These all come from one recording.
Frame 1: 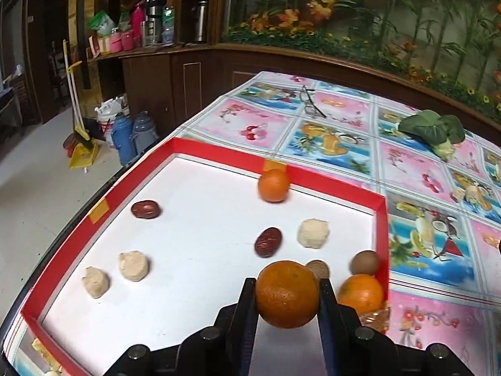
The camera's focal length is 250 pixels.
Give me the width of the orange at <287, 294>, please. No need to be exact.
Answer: Around 3 cm, I'd say.
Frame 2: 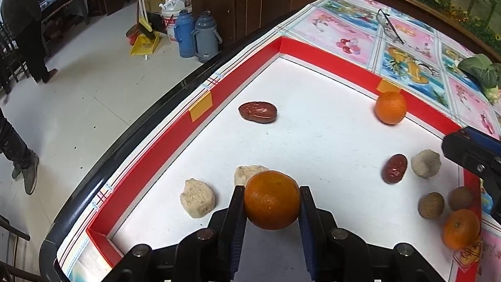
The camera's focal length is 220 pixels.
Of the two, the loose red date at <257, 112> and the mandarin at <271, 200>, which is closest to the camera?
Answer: Going with the mandarin.
